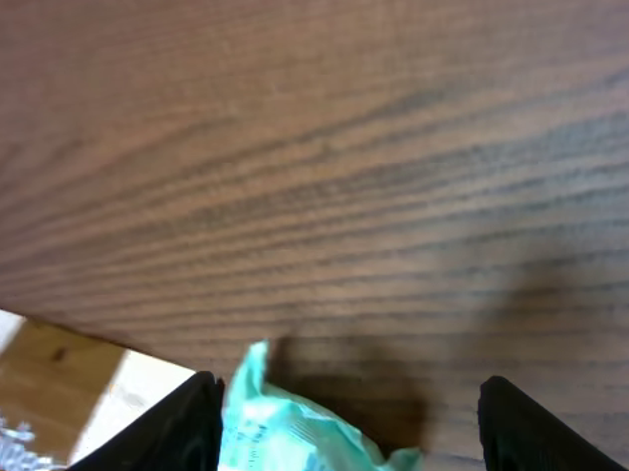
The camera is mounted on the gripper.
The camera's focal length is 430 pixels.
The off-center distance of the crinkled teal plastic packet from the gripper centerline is 2.2 centimetres left.
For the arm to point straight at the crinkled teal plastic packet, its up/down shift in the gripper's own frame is 4.0 centimetres down.
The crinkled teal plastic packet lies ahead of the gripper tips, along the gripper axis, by 2.1 centimetres.
